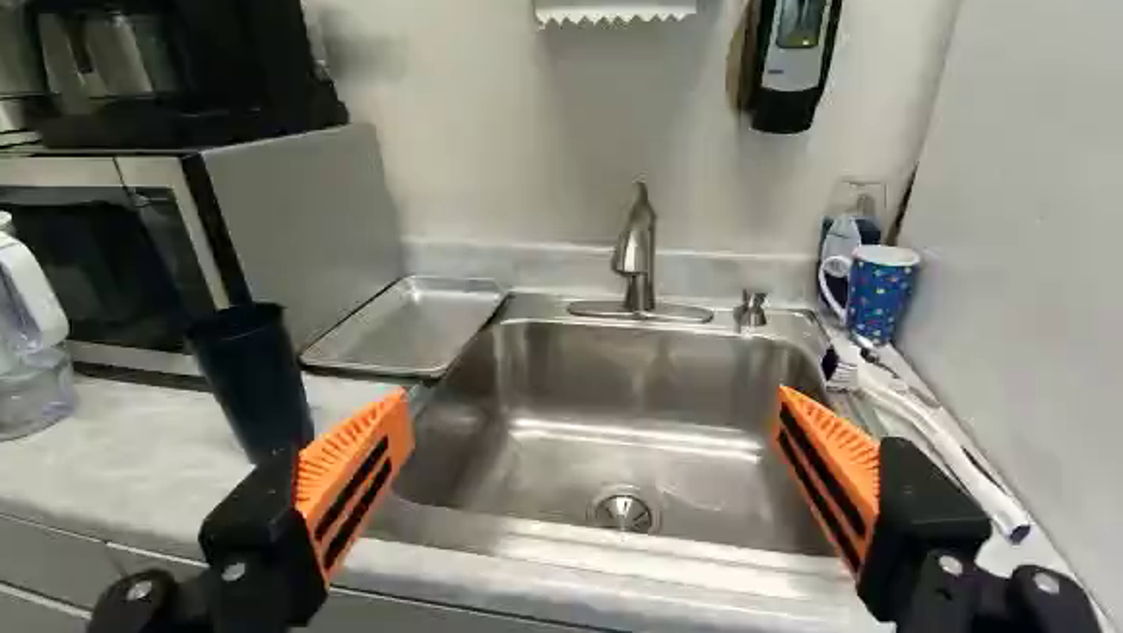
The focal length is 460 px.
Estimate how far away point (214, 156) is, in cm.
52.1
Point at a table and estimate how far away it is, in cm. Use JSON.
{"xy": [123, 455], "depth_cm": 53.2}
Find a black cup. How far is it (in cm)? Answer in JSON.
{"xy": [256, 377], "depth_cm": 47.3}
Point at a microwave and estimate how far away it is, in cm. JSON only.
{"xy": [307, 228], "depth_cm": 67.4}
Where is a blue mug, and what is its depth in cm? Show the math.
Position in the image: (887, 299)
Edges: (845, 325), (881, 248)
Apparent span = sqrt((881 - 845)**2 + (325 - 248)**2) = 85 px
Physical span ~ 13.2 cm
Distance from the camera = focal length * physical span / apparent span = 460 * 13.2 / 85 = 71.4 cm
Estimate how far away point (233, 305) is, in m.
0.56
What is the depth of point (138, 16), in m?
0.58
